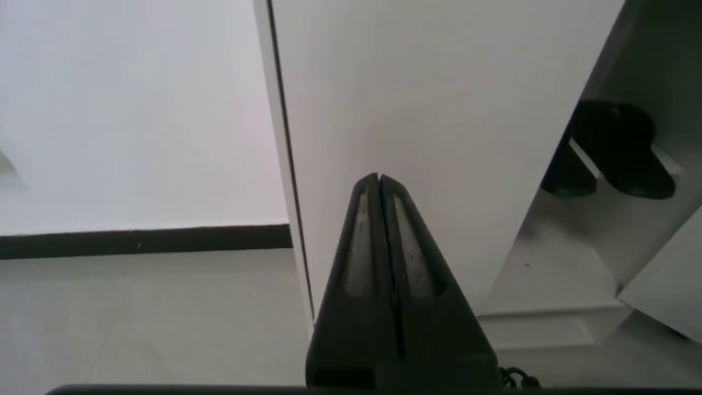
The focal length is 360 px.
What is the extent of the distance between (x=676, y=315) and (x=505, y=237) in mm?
357

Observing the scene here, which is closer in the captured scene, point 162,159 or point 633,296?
point 633,296

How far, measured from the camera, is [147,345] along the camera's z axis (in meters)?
0.73

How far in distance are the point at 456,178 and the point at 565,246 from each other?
0.46 m

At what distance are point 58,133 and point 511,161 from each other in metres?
0.79

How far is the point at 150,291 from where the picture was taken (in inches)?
32.08

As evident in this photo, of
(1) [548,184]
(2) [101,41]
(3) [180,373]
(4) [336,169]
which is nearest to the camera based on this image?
(4) [336,169]

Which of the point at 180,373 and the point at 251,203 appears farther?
the point at 251,203

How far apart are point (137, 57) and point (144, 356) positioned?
563 millimetres

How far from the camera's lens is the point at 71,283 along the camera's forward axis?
2.718 feet

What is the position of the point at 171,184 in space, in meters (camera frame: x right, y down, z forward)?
(-0.379, -0.035, 0.768)

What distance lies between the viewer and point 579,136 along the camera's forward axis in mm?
554

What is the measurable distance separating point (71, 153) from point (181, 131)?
232 millimetres

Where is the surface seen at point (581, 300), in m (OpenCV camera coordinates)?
(0.404, 0.171, 0.619)

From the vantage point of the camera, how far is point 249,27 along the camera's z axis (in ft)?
1.85

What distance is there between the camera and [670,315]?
1.843 feet

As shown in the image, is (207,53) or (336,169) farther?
(207,53)

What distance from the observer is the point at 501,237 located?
451 millimetres

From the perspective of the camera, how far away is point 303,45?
0.933 ft

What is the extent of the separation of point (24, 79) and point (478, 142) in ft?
2.43

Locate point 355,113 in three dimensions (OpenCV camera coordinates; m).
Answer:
(0.006, -0.080, 0.327)

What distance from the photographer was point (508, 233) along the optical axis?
1.464ft

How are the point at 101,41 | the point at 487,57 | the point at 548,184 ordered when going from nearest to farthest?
the point at 487,57, the point at 548,184, the point at 101,41
